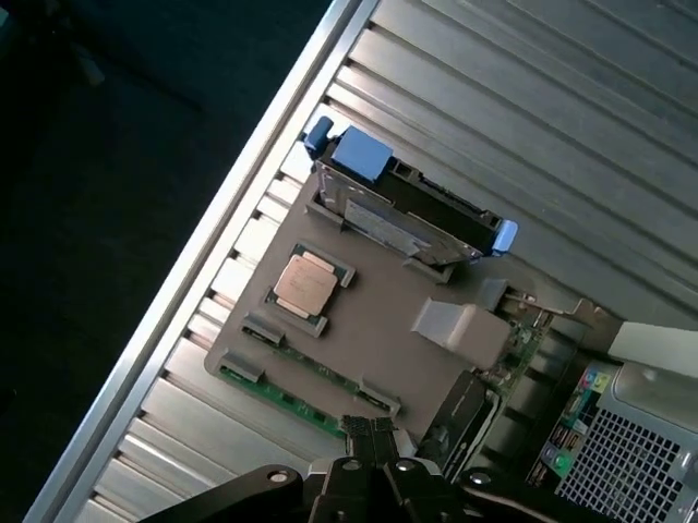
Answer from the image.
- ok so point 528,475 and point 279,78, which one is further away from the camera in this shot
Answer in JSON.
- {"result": "point 279,78"}
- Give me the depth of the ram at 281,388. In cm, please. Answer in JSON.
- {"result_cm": 36.5}
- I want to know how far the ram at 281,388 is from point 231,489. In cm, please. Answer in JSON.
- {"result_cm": 28.0}
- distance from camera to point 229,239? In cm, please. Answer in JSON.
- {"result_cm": 37.7}
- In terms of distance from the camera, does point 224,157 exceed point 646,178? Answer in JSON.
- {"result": true}
